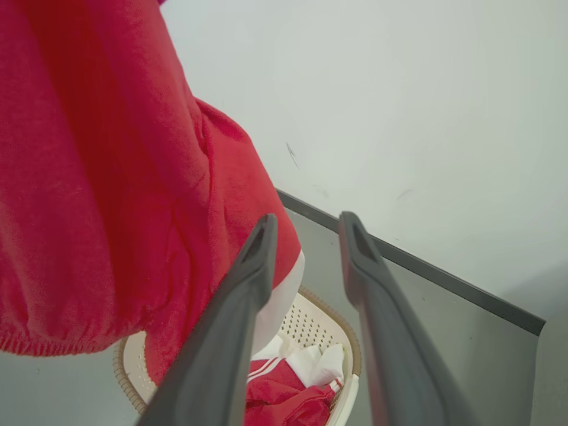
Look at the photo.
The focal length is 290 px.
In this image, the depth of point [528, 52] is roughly 31.5 cm.
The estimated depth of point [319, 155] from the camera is 62.1 cm.
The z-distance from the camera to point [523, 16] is 30.0 cm.
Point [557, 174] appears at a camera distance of 36.3 cm.
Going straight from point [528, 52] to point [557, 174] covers 16.5 cm.
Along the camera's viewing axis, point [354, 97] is 49.3 cm out.
